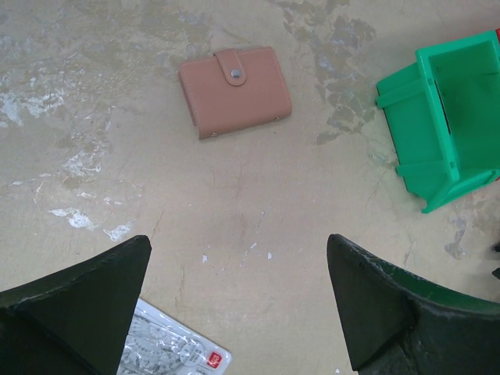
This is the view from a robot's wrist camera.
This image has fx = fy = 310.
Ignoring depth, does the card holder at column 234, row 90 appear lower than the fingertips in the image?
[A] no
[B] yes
A

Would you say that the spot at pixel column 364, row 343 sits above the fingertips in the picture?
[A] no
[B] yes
A

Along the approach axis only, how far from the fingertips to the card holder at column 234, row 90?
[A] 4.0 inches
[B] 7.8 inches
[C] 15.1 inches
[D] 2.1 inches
B

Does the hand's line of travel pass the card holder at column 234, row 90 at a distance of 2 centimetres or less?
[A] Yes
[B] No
B

